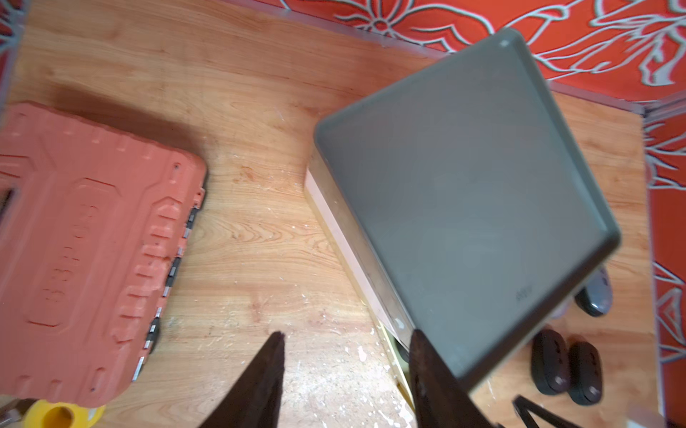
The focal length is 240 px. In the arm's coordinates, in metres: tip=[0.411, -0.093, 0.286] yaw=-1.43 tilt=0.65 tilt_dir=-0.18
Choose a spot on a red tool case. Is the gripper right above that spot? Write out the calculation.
Red tool case: at (103, 193)
Spot straight below the gripper: (304, 271)
Gap right in the image ≈ -0.221 m
Gap up in the image ≈ 0.088 m
Image right, in the arm's axes = (cos(yaw), sin(yaw)) = (cos(-1.43), sin(-1.43)) = (0.140, -0.990)
Image up, in the arm's axes = (-sin(yaw), cos(yaw)) = (0.990, 0.140)
Move = gap right × image right + gap up × image up = -0.221 × (0.140, -0.990) + 0.088 × (0.990, 0.140) = (0.056, 0.231) m
Target = tip + move = (0.411, -0.093) + (0.056, 0.231) = (0.467, 0.138) m
Length of the move = √(0.056² + 0.231²) = 0.238 m
Lined up (within 0.02 m)? 0.238 ≥ 0.02, so no
